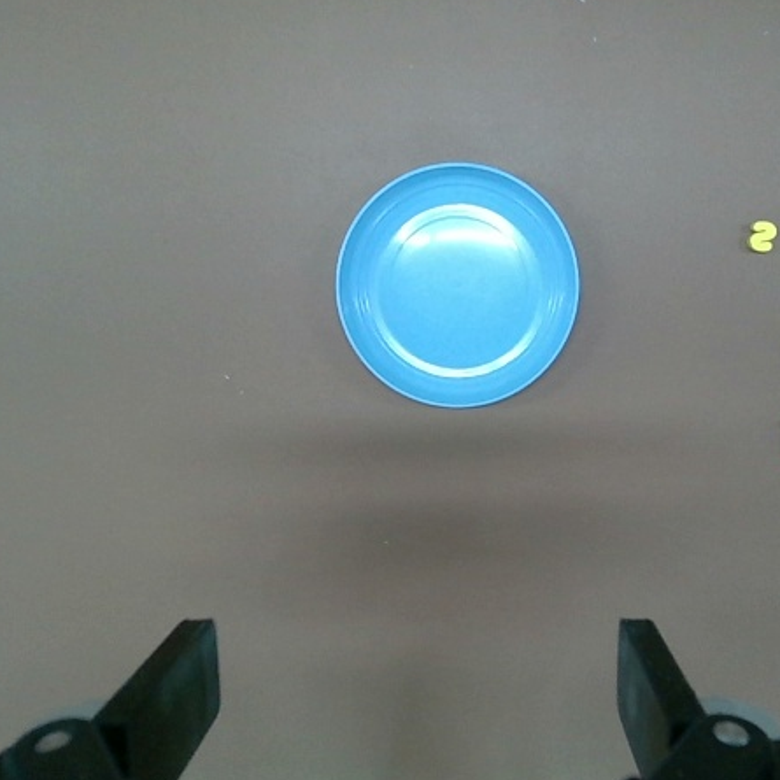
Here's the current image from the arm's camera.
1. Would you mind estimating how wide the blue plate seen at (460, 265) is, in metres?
roughly 0.196 m
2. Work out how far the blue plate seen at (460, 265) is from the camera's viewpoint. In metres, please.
roughly 0.564 m
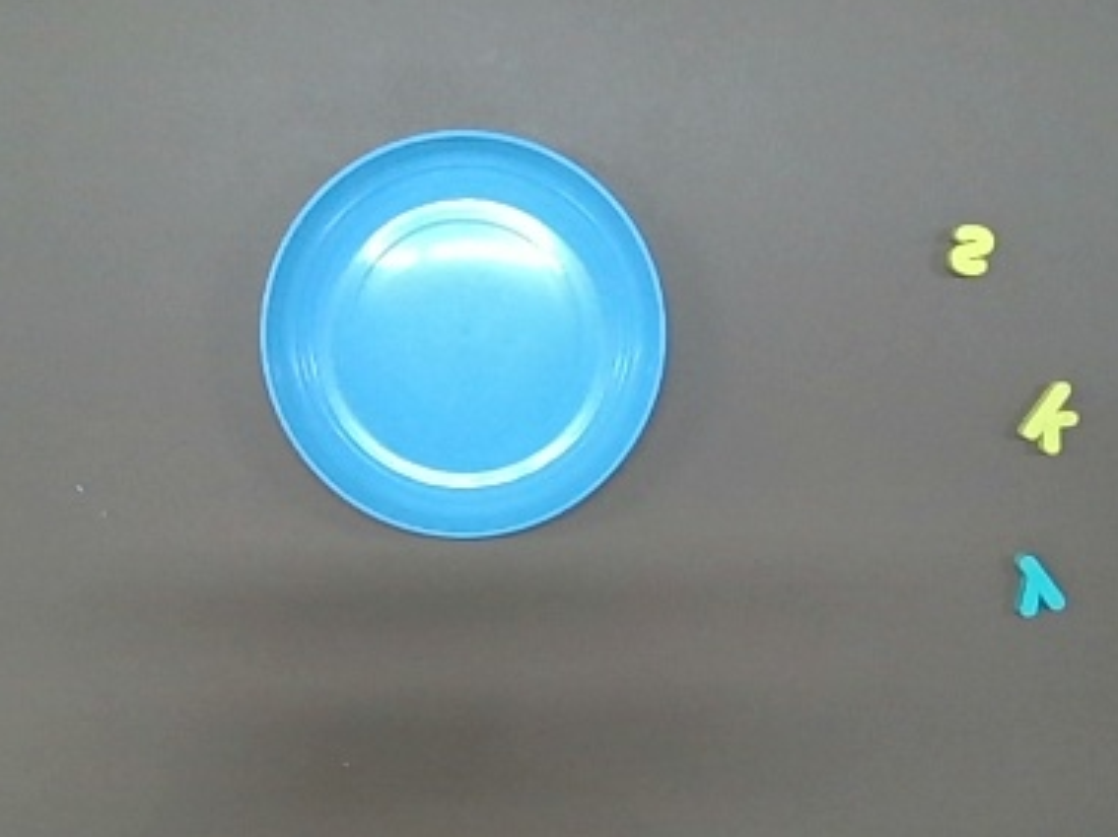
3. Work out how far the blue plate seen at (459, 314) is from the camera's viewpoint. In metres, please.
roughly 0.573 m
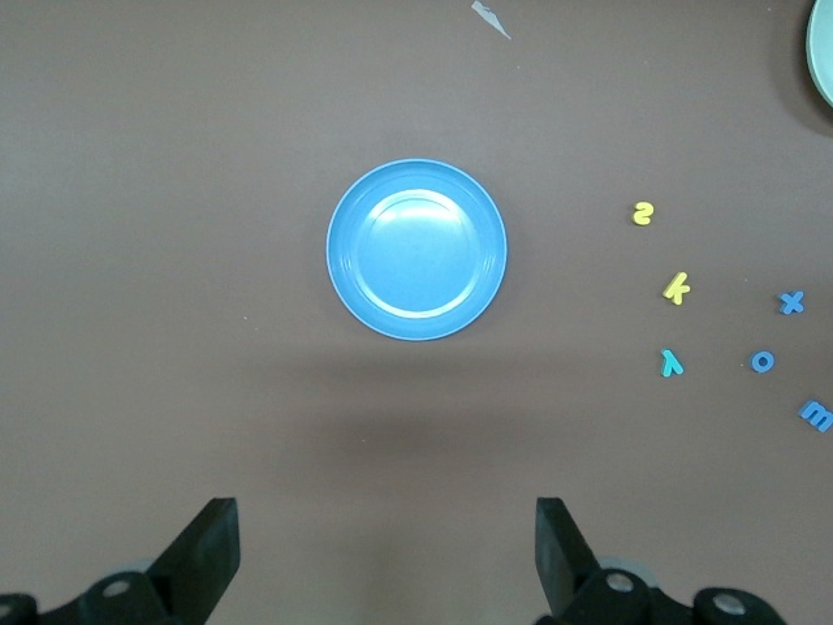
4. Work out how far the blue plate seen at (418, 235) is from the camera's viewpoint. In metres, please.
roughly 0.565 m
